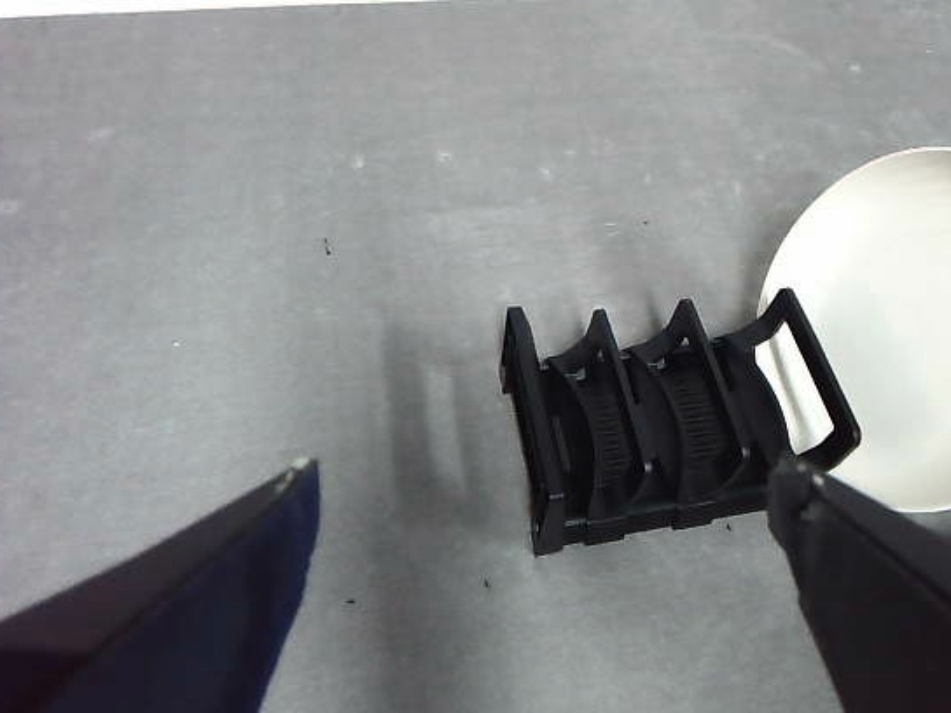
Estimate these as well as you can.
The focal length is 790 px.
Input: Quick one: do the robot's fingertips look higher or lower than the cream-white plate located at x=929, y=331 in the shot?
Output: Lower.
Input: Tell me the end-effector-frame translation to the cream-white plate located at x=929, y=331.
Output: Right 21.6 cm / down 9.1 cm / forward 30.7 cm.
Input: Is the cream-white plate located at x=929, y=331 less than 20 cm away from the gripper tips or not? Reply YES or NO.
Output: NO.
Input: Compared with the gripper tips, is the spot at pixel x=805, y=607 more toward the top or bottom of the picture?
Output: Bottom.
